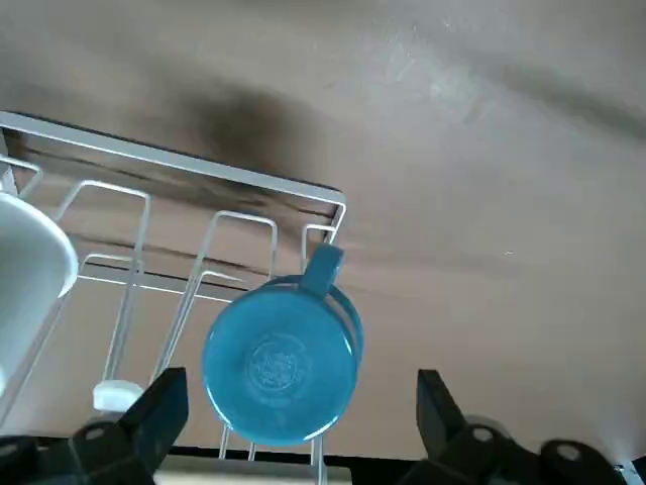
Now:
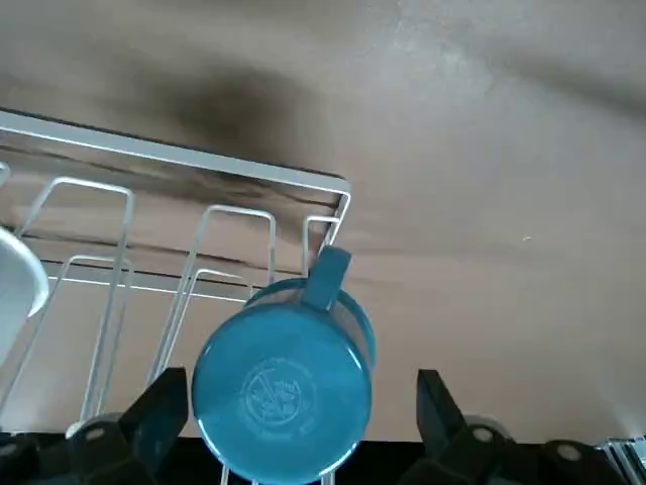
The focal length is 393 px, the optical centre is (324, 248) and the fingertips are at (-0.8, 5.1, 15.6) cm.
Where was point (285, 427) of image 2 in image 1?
[281, 394]
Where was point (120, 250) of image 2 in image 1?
[135, 250]
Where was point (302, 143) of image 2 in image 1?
[303, 158]
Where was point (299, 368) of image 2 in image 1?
[296, 342]
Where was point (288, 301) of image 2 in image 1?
[289, 285]
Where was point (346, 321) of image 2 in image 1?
[337, 308]
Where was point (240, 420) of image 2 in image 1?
[243, 385]
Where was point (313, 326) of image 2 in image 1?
[308, 306]
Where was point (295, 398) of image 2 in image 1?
[291, 368]
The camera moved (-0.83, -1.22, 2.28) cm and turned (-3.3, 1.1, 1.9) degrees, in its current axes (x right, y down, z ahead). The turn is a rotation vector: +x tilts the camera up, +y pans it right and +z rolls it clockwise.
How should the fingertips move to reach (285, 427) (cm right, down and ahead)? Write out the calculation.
Same point in image 1: (281, 394)
Lens distortion: small
Corrected for the turn = (281, 394) rotated by (3.3, -1.1, -1.9) degrees = (279, 370)
Shift in y = 370 - 427 = -57 px
Pixels from centre = 370 - 248 = 122 px
Depth = (focal length * move down - pixels from centre * move ahead) / shift = (393 * (-1.22) - 122 * 2.28) / (-57) = (-479.46 - 278.16) / (-57) = -757.62 / (-57) = 13.3 cm
Right of the camera = (x - centre x) * depth / focal length = (285 - 324) * 13.3 / 393 = -1.3 cm
Down from the camera = (y - centre y) * depth / focal length = (427 - 248) * 13.3 / 393 = 6.1 cm
From the fingertips = (right, down, depth) - fingertips = (-1.3, 6.1, 13.3) - (-0.8, 5.1, 15.6) = (-0.5, 1.0, -2.3) cm
Would the fingertips close on that exact spot? yes
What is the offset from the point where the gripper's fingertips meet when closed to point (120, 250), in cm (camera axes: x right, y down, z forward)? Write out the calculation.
Same point in image 1: (135, 250)
Lens distortion: small
Corrected for the turn = (135, 250) rotated by (3.3, -1.1, -1.9) degrees = (125, 234)
Shift in y = 234 - 250 = -16 px
Pixels from centre = 234 - 248 = -14 px
Depth = (focal length * move down - pixels from centre * move ahead) / shift = (393 * (-1.22) - (-14) * 2.28) / (-16) = (-479.46 - (-31.92)) / (-16) = -447.54 / (-16) = 28.0 cm
Right of the camera = (x - centre x) * depth / focal length = (120 - 324) * 28.0 / 393 = -14.5 cm
Down from the camera = (y - centre y) * depth / focal length = (250 - 248) * 28.0 / 393 = 0.1 cm
From the fingertips = (right, down, depth) - fingertips = (-14.5, 0.1, 28.0) - (-0.8, 5.1, 15.6) = (-13.7, -5.0, 12.4) cm
Would the fingertips close on that exact spot? no
